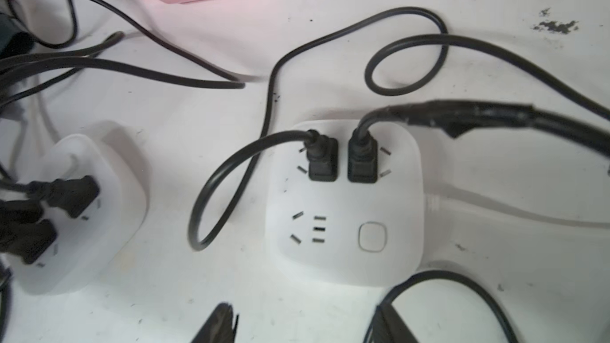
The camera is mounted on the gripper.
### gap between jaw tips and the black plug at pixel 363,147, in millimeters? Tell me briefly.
From the fingertips, the distance to the black plug at pixel 363,147 comes to 90 mm.

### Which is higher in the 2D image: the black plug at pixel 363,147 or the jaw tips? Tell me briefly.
In the 2D image, the black plug at pixel 363,147 appears higher than the jaw tips.

